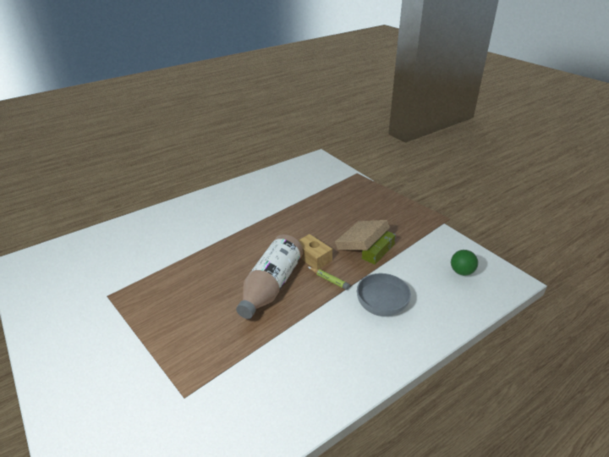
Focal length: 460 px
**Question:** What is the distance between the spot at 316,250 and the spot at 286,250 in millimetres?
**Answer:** 73 millimetres

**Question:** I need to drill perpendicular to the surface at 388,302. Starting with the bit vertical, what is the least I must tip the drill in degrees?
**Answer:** 0°

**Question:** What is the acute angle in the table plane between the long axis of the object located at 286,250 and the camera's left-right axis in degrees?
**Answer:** 68°

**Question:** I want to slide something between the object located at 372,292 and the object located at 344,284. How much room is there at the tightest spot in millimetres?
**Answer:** 18 millimetres

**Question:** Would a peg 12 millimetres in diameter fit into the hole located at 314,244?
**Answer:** yep

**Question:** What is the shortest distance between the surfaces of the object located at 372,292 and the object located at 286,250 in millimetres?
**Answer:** 124 millimetres

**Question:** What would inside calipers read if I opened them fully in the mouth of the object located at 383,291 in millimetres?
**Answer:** 91 millimetres

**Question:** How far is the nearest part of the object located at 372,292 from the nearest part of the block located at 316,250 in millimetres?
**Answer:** 91 millimetres

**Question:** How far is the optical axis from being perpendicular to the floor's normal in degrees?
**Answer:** 36°

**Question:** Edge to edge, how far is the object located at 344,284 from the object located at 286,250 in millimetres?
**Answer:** 22 millimetres

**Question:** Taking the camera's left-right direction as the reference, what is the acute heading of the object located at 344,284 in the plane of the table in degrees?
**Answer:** 38°

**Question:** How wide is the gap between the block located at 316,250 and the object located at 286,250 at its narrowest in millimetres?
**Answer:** 5 millimetres

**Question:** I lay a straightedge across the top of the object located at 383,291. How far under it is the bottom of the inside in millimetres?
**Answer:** 17 millimetres

